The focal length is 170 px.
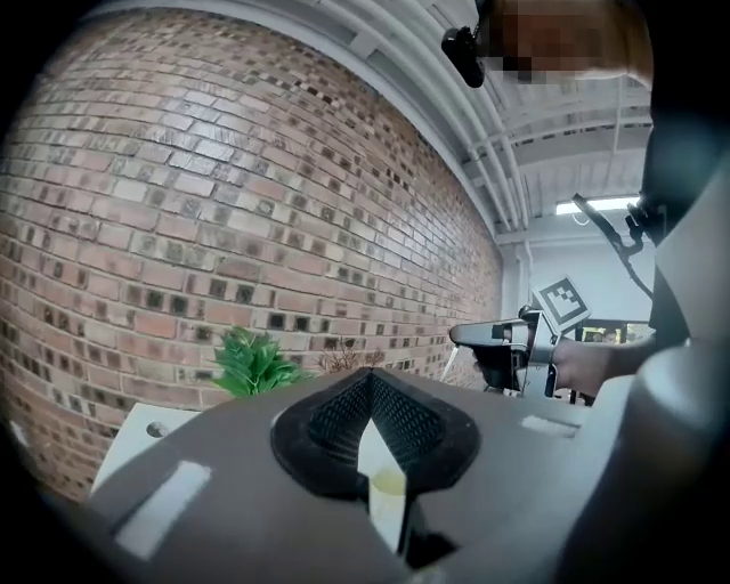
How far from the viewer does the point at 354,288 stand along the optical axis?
0.615 m

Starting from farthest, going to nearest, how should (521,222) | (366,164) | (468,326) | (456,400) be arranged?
(521,222)
(366,164)
(468,326)
(456,400)

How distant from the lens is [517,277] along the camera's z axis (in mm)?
2561

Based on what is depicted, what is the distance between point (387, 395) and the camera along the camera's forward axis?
0.290 feet

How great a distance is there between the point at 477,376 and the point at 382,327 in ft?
6.267

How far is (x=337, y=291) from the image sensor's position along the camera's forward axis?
0.571 metres

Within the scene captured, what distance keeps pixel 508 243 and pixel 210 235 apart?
3246mm

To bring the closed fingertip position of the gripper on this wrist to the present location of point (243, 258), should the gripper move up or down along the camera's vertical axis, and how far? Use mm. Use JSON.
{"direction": "up", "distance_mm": 132}

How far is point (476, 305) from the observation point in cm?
154.6

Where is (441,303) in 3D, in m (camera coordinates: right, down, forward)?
(0.482, 0.100, 1.048)

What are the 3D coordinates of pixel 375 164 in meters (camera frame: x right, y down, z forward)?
(0.041, -0.558, 0.677)

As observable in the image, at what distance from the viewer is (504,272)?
272.9 cm

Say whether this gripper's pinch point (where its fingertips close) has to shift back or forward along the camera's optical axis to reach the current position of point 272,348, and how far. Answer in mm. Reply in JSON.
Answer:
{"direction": "forward", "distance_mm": 166}

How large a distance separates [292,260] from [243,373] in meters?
0.326

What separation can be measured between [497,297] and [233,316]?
10.338 feet

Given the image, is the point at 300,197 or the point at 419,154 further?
the point at 419,154

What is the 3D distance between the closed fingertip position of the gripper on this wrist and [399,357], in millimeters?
750

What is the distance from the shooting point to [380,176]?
693 mm

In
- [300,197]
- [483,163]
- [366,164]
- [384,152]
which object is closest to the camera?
[300,197]

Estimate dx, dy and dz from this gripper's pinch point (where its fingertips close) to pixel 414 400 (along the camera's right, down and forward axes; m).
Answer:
(0.014, 0.000, -0.039)

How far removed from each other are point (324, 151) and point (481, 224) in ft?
6.515

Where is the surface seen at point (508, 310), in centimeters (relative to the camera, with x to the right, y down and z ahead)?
(253.2, 40.3, 256.1)

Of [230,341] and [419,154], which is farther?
[419,154]

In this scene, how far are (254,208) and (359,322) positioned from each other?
50.5 centimetres

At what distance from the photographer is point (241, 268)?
0.386m

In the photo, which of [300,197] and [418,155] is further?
[418,155]

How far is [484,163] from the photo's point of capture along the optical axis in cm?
129.9
